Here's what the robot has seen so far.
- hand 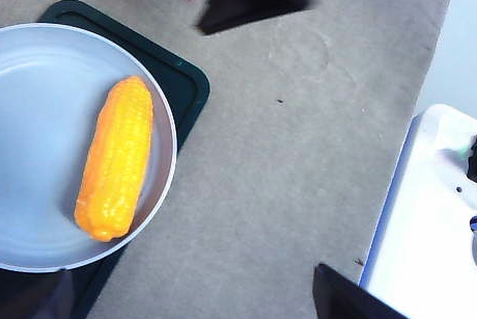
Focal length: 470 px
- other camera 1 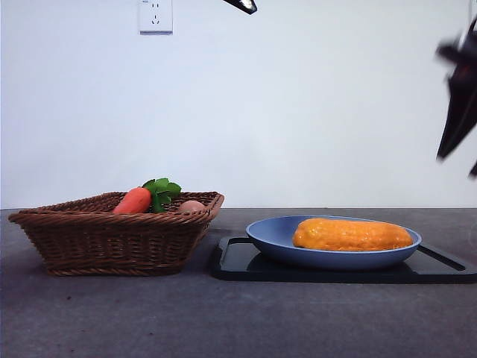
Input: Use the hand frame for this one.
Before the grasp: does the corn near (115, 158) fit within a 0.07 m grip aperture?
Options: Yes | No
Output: Yes
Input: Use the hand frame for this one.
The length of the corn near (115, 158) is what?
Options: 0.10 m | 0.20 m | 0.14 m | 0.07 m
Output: 0.14 m
